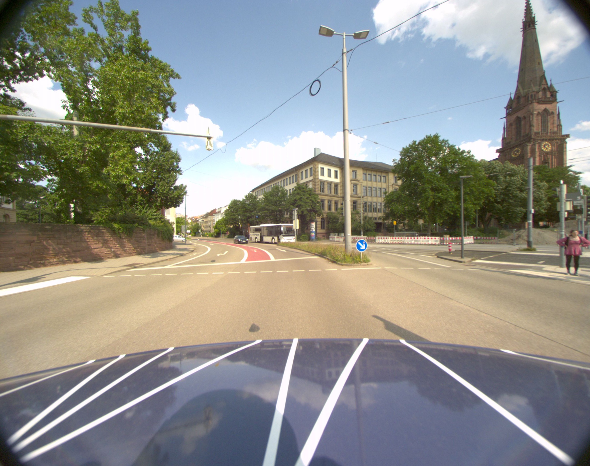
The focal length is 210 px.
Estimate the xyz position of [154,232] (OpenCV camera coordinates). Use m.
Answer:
(-13.72, -0.31, 20.11)

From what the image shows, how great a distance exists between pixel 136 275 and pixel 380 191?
60.7 meters

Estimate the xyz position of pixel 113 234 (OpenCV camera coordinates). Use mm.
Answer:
(-13138, -63, 14872)

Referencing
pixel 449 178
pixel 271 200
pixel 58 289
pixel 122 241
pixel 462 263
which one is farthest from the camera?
pixel 271 200

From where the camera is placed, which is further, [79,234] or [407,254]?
[407,254]

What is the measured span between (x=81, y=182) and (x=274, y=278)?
13.2 m

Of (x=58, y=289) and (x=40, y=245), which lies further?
(x=40, y=245)

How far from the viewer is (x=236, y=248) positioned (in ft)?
88.4

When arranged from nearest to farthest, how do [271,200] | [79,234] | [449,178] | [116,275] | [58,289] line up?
[58,289] < [116,275] < [79,234] < [449,178] < [271,200]

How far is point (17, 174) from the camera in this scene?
29.8 feet

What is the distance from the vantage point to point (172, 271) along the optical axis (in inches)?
425

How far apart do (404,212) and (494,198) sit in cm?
1915

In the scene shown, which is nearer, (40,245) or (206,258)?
(40,245)

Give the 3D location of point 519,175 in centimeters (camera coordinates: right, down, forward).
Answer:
(4083, -1097, 3787)

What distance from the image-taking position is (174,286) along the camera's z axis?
736 centimetres

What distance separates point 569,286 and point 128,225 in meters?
25.7

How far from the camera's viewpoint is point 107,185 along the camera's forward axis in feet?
44.3

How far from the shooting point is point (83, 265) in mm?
12684

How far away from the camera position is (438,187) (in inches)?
1433

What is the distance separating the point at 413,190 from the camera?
41651 mm

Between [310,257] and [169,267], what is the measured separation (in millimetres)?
9143

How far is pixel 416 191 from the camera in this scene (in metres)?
42.4

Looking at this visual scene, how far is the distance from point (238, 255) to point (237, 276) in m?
9.74
